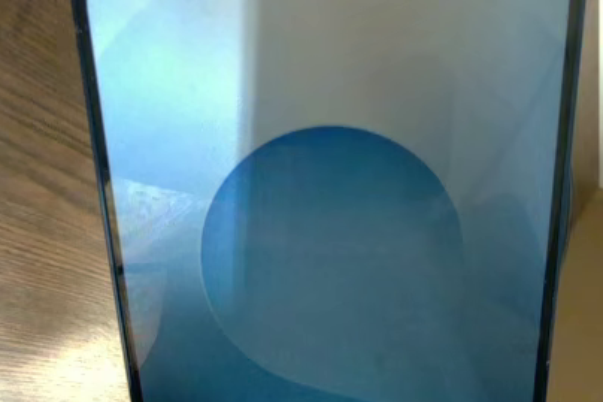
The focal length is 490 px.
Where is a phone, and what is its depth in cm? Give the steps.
Pixel: (332, 135)
Opposite edges: (112, 268), (557, 268)
Apparent size = 557 − 112 = 445 px
True size ≈ 8.6 cm
Depth = focal length × true size / apparent size = 490 × 8.6 / 445 = 9.5 cm
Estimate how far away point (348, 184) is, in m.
0.091
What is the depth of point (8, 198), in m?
0.186
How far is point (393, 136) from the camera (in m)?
0.089
